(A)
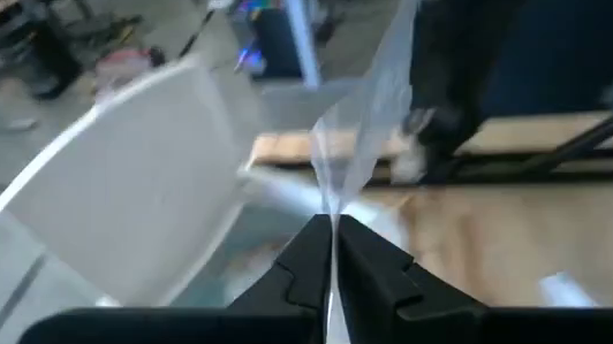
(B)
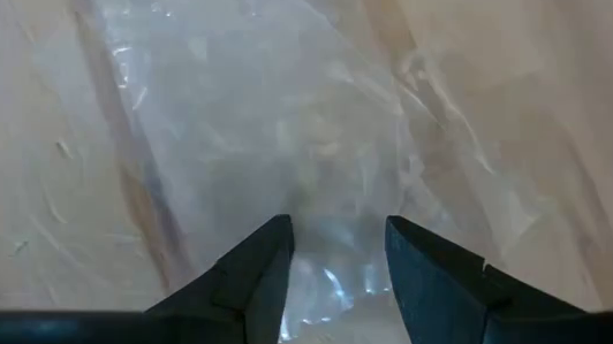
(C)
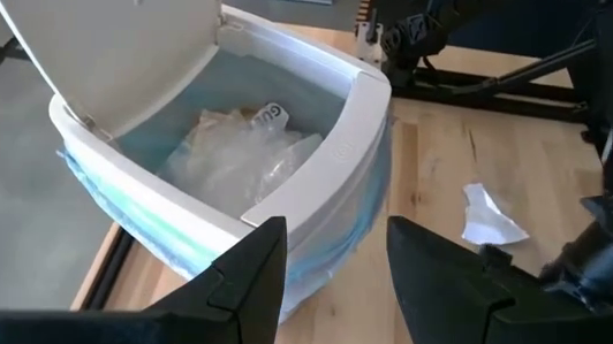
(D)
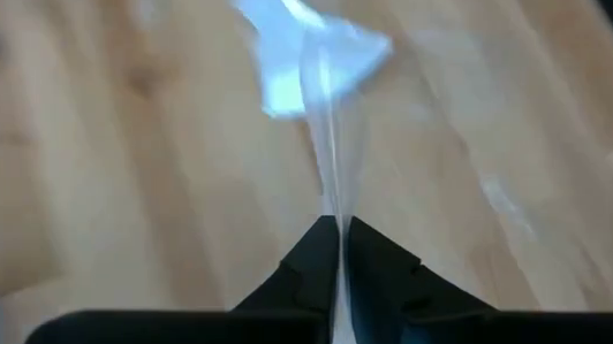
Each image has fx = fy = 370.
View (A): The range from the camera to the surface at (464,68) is 19.8 in.
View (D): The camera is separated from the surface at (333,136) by 9.7 in.
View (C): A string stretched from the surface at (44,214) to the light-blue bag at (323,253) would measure 60.5 in.
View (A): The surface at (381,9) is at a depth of 123.2 in.
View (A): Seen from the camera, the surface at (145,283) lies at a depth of 11.7 in.
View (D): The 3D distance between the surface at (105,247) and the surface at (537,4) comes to 13.5 in.
